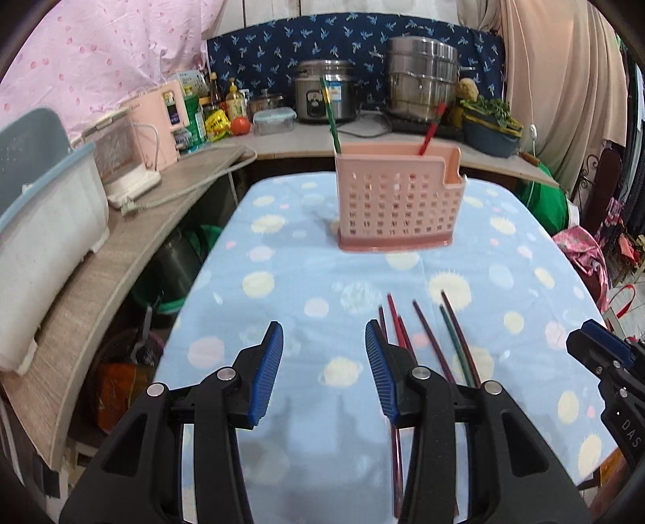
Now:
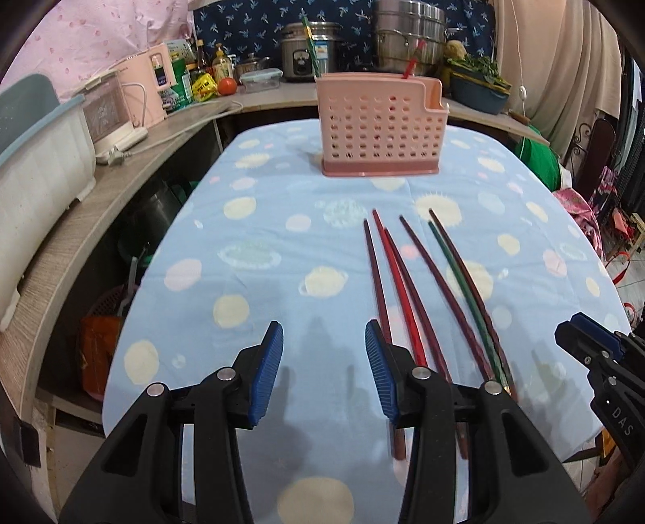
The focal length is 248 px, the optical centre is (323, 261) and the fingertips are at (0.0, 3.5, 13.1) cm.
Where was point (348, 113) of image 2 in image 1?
[367, 192]
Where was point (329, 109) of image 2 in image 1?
[348, 187]
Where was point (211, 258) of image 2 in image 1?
[233, 338]
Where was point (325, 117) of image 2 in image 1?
[344, 195]
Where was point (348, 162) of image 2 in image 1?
[364, 238]
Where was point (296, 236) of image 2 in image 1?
[314, 323]
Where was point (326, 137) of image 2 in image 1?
[344, 213]
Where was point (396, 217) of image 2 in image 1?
[410, 302]
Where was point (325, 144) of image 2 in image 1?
[343, 218]
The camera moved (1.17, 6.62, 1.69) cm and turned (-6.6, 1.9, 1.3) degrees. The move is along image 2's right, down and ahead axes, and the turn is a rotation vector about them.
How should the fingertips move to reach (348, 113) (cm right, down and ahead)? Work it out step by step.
In image 1: (367, 192)
Lens distortion: too large to triangulate
Depth by eye ≈ 27.5 cm
Right of the camera ≈ 3.2 cm
Down from the camera ≈ -18.8 cm
Offset = (right, down, depth) - fingertips = (3.2, -18.8, 27.5) - (0.0, 3.5, 13.1) = (3.2, -22.3, 14.4) cm
If I closed now, would that point be between the fingertips? no
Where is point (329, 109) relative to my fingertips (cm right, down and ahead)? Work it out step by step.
In image 1: (348, 187)
Lens distortion: too large to triangulate
Depth by eye ≈ 27.2 cm
Right of the camera ≈ 0.7 cm
Down from the camera ≈ -19.2 cm
Offset = (right, down, depth) - fingertips = (0.7, -19.2, 27.2) - (0.0, 3.5, 13.1) = (0.7, -22.7, 14.1) cm
If I closed now, would that point be between the fingertips? no
